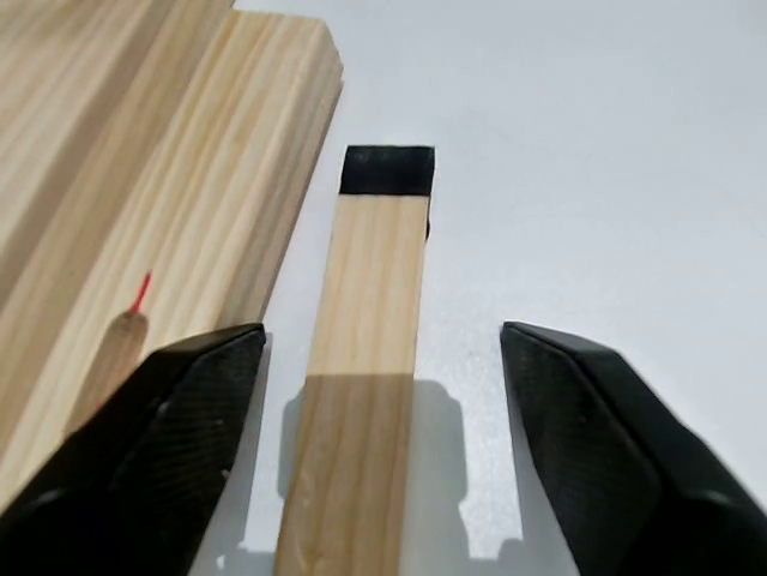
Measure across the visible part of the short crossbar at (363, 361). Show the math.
Real size ≈ 2.7 cm
Edges: (309, 356), (414, 367)
Size in pixels = √((414 - 309)² + (367 - 356)²) = 106 px
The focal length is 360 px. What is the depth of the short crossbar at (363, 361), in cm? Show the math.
Depth = focal length × real size / size in pixels = 360 × 2.7 / 106 = 9.2 cm
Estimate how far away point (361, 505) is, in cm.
8.0
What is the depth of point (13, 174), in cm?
10.0
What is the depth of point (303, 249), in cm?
11.7
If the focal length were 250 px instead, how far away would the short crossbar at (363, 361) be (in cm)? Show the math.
Depth = focal length × real size / size in pixels = 250 × 2.7 / 106 = 6.4 cm
